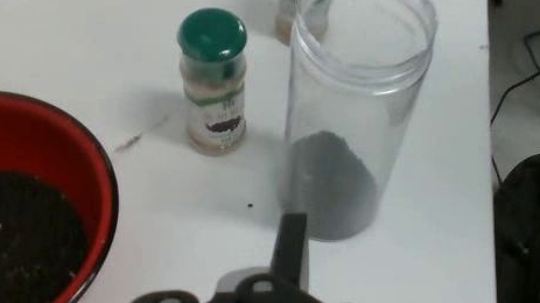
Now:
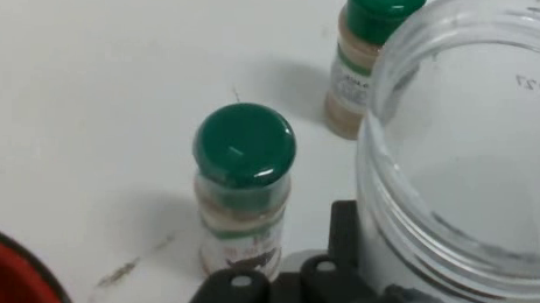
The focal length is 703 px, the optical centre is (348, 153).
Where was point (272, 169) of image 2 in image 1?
[231, 49]
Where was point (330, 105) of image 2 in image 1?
[279, 22]
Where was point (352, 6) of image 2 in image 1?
out of view
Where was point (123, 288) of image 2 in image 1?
[132, 153]
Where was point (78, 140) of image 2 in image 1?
[91, 53]
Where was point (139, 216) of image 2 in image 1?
[140, 104]
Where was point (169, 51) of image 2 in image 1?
out of view
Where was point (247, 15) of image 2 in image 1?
out of view
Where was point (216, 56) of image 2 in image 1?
out of view
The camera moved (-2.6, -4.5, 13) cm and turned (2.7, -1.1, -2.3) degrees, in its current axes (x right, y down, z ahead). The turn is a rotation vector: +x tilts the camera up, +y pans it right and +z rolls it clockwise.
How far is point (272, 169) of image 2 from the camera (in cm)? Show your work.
In image 1: (231, 49)
Lens distortion: small
Corrected for the turn = (231, 49) rotated by (-2.7, 1.1, 2.3) degrees = (249, 79)
Disparity in y = 79 - 169 = -90 px
Pixels from centre = 79 - 153 = -74 px
Depth = (focal length × move down - pixels from centre × move ahead) / disparity = (703 × (-4.5) - (-74) × 13) / (-90) = (-3163.5 - (-962)) / (-90) = -2201.5 / (-90) = 24.5 cm
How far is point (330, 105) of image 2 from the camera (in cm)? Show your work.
In image 1: (279, 22)
Lens distortion: small
Corrected for the turn = (279, 22) rotated by (-2.7, 1.1, 2.3) degrees = (298, 54)
Disparity in y = 54 - 105 = -51 px
Pixels from centre = 54 - 153 = -99 px
Depth = (focal length × move down - pixels from centre × move ahead) / disparity = (703 × (-4.5) - (-99) × 13) / (-51) = (-3163.5 - (-1287)) / (-51) = -1876.5 / (-51) = 36.8 cm
